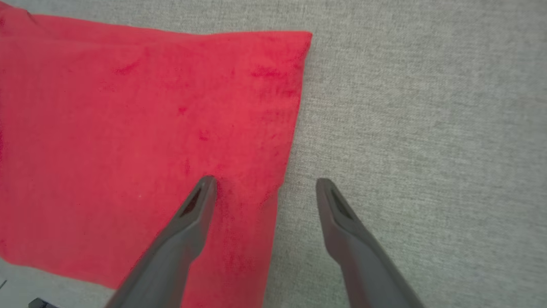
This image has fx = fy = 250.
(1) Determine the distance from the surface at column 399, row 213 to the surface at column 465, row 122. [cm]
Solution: ~5 cm
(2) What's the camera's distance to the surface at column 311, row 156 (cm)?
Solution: Roughly 13 cm.
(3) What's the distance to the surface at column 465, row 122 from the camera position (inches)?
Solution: It's 5 in away.
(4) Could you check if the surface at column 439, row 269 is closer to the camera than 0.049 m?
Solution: No
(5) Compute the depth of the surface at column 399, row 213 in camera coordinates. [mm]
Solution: That's 117 mm.
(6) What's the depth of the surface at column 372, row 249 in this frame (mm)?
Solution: Roughly 73 mm.
